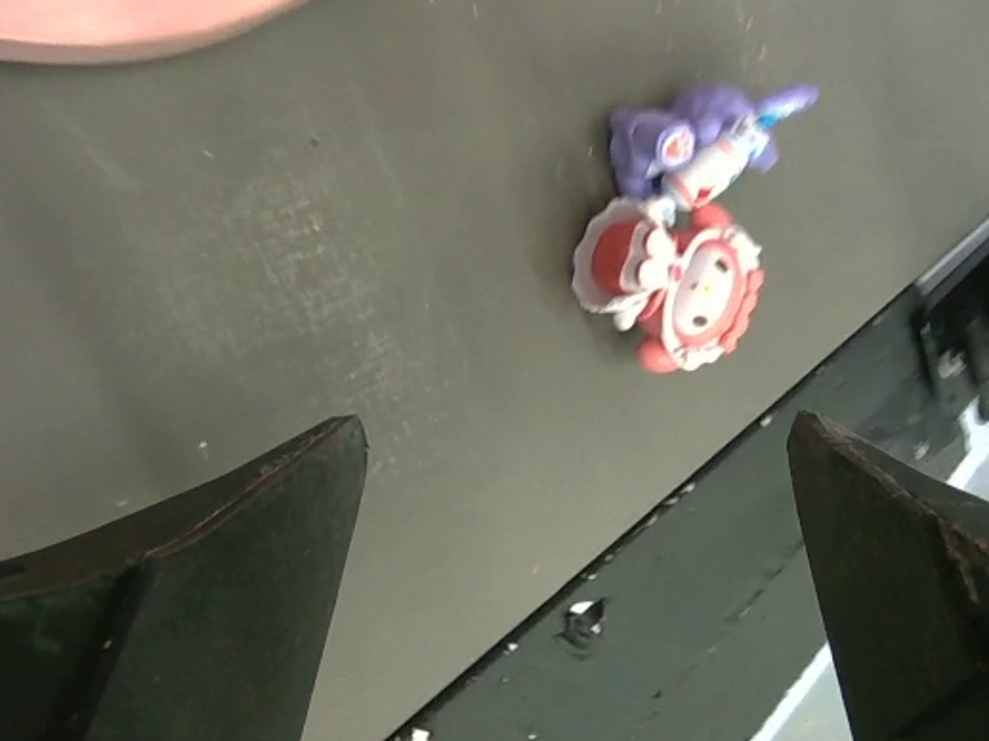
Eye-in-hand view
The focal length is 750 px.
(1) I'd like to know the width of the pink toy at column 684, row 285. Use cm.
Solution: 6.3 cm
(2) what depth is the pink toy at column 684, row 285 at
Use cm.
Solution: 24.3 cm
